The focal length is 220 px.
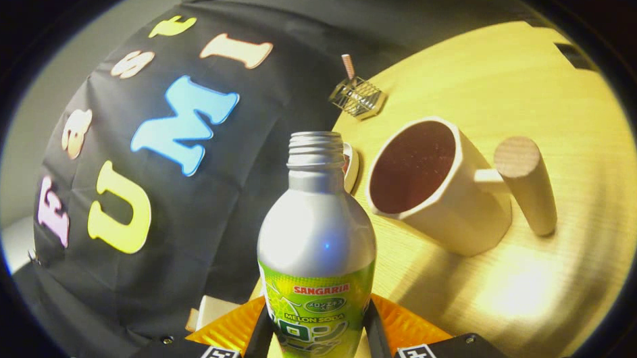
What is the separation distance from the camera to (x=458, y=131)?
122mm

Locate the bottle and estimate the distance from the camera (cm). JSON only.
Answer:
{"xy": [316, 255], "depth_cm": 8.4}

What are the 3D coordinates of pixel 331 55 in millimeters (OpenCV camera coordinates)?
(56, -661, 875)

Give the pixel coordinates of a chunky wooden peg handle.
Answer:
(527, 184)

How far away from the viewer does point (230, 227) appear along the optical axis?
0.67 meters

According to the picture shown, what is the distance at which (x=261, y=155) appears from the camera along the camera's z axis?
739 millimetres

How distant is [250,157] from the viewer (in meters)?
0.73

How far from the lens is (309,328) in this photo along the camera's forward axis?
8.8 cm

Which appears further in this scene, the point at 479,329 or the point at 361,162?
the point at 361,162

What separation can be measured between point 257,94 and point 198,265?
725mm

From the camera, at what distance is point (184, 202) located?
2.072ft

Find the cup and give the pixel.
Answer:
[436,184]

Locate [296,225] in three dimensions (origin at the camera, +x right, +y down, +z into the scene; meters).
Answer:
(-0.009, 0.022, 0.091)

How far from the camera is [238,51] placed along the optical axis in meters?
0.74

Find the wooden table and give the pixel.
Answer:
[557, 93]

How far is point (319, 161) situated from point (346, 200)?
2.4cm

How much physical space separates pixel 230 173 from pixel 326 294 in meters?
0.68

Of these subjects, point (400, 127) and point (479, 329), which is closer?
point (479, 329)

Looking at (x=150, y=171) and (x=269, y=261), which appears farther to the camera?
(x=150, y=171)

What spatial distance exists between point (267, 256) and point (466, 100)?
0.37 m

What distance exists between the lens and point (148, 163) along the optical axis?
60.1cm
